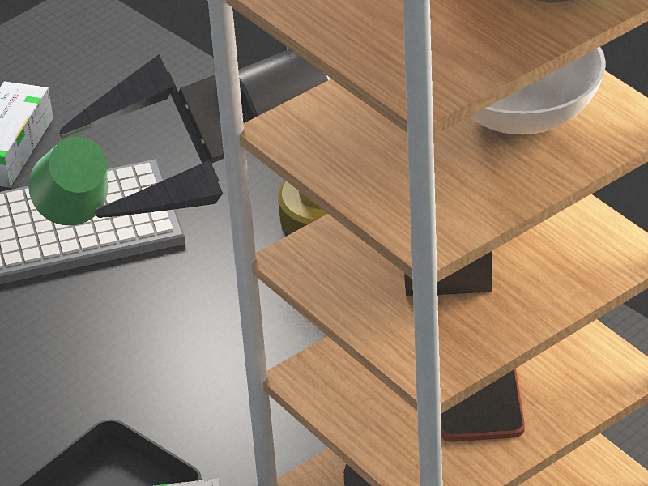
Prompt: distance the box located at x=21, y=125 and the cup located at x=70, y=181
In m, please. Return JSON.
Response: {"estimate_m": 0.44}

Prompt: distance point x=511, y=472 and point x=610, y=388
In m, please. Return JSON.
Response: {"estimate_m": 0.13}

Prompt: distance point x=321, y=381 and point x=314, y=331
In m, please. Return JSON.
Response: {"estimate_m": 0.26}

